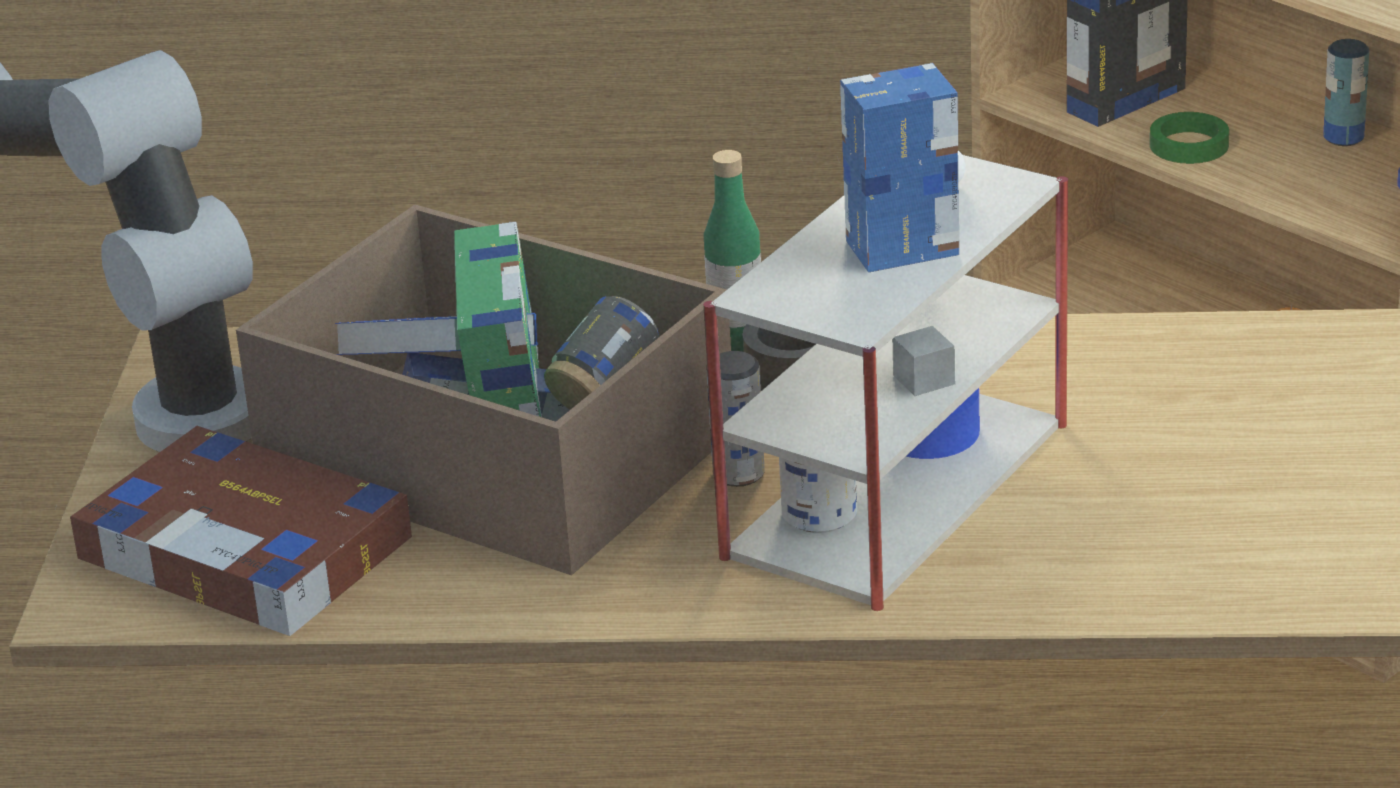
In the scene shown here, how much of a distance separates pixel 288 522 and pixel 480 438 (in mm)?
211

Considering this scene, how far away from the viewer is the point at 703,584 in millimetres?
3145

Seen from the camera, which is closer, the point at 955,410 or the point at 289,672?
the point at 955,410

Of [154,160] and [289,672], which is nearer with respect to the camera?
[154,160]

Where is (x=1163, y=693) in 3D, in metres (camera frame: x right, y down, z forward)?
(0.615, 0.397, 4.294)

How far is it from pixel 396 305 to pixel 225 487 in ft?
1.12

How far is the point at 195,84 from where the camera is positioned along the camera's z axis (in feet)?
19.84

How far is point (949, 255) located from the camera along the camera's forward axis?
121.32 inches

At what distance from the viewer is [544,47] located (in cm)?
610.1

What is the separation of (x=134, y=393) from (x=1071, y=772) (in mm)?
1360

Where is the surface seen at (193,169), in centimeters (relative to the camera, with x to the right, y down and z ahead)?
(-90.0, -39.9, 575.0)

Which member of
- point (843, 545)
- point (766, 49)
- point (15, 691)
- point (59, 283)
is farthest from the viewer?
point (766, 49)

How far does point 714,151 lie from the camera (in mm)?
5699

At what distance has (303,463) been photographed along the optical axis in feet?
10.74

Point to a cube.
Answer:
(923,360)

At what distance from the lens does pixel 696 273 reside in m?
5.33

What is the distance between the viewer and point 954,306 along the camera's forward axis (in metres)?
3.28

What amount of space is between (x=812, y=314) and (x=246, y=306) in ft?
8.09
